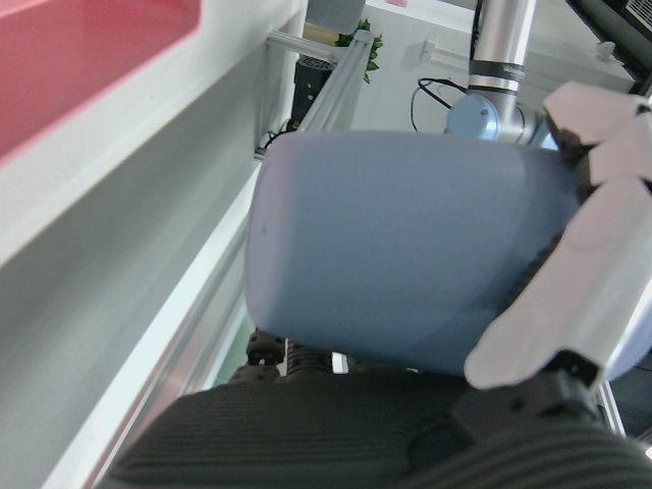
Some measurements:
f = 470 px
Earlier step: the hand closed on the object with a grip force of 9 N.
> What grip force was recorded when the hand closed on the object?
9 N
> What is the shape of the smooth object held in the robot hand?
Roughly cylindrical with rounded edges
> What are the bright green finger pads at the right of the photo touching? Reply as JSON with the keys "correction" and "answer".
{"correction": "The finger pads are white, not bright green.", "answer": "a smooth blue-grey object"}
> Guess how far the surface at column 628, row 451 is from the lens. Use cm.
6.2 centimeters
> Give an estimate of the distance between the surface at column 54, row 300 and the surface at column 628, row 451. Use cm.
55.3 centimeters
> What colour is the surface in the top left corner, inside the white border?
Pinkish red
